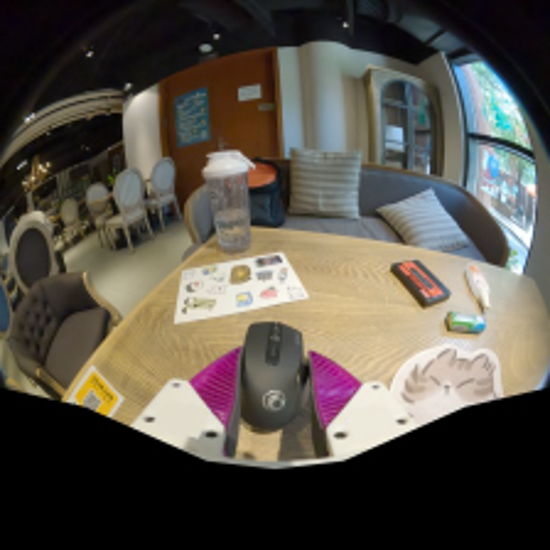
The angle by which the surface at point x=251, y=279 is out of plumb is 90 degrees.
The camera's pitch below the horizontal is 35 degrees.
